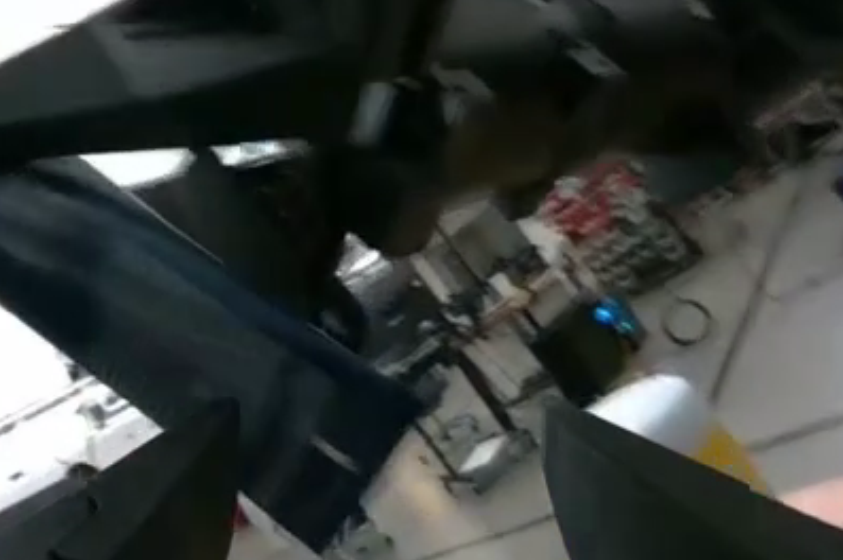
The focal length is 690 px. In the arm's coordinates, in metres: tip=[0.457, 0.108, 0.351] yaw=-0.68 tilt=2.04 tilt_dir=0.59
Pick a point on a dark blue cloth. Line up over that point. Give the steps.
Dark blue cloth: pixel (153, 327)
Spot straight below the gripper: (394, 429)
Offset right in the picture ≈ -0.026 m
Offset up in the picture ≈ 0.005 m
Picture right, in the arm's axes = (cos(yaw), sin(yaw)) = (cos(-0.68), sin(-0.68)) = (0.778, -0.629)
Picture up, in the arm's axes = (-sin(yaw), cos(yaw)) = (0.629, 0.778)
Move = offset right × picture right + offset up × picture up = -0.026 × (0.778, -0.629) + 0.005 × (0.629, 0.778) = (-0.017, 0.020) m
Target = tip + move = (0.457, 0.108) + (-0.017, 0.020) = (0.440, 0.128) m
Length of the move = √((-0.017)² + 0.020²) = 0.026 m
Already lined up (within 0.02 m)? 0.026 ≥ 0.02, so no
